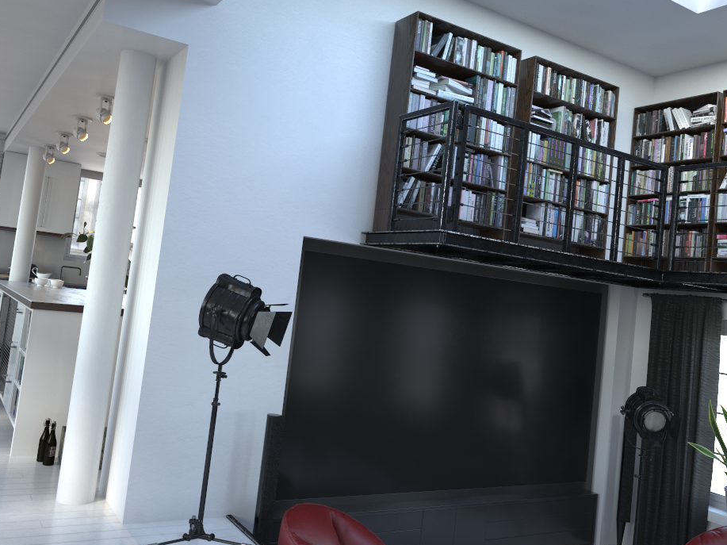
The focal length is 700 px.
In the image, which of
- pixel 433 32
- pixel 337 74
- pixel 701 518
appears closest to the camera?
pixel 337 74

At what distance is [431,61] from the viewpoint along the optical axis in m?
5.19

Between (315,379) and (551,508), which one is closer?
(315,379)

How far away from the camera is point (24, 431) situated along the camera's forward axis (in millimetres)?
5569

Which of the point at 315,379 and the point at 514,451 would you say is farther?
the point at 514,451

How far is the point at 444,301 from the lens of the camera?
5.73 meters

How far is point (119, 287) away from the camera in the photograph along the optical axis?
4.70 m

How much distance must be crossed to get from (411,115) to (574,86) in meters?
1.91

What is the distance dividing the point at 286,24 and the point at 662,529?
528 centimetres

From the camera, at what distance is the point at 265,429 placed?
4.82 metres

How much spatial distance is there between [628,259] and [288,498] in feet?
12.7

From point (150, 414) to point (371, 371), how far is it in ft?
5.55

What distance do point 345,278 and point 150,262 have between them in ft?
4.66

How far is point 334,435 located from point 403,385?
69cm

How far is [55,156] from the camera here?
395 inches

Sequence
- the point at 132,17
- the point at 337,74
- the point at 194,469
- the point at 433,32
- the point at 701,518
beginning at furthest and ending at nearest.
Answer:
the point at 701,518, the point at 433,32, the point at 337,74, the point at 194,469, the point at 132,17

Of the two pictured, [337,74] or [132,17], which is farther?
[337,74]

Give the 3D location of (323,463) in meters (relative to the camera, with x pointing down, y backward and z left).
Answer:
(1.39, -5.19, 0.29)

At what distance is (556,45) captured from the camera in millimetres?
6151

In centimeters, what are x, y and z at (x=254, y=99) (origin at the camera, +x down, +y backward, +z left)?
(-116, -469, 74)

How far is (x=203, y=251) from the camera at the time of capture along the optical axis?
179 inches

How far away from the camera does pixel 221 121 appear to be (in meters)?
4.58

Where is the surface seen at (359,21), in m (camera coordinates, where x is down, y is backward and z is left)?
(-1.85, -5.09, 0.03)
